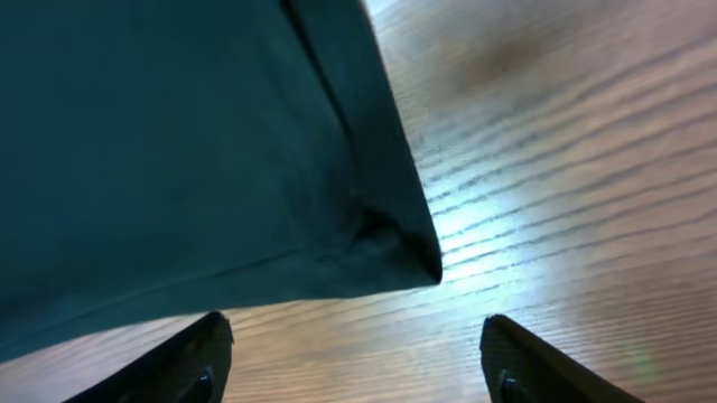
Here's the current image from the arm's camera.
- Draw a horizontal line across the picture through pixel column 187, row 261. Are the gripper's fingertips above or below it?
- Below.
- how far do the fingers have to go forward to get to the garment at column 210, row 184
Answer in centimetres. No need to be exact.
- Around 10 centimetres.
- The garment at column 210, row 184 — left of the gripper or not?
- Yes.
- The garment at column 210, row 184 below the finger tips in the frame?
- No.
